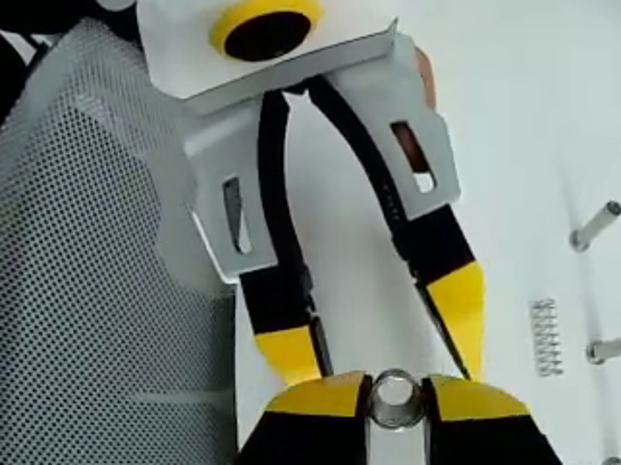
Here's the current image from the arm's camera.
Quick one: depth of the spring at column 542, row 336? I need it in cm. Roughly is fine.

23 cm

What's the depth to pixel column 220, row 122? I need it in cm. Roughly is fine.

13 cm

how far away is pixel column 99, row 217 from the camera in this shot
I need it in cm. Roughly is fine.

21 cm

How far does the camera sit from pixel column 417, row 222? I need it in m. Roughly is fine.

0.13 m

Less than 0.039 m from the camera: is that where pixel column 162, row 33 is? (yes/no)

No

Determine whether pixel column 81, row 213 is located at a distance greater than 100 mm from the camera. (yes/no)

Yes

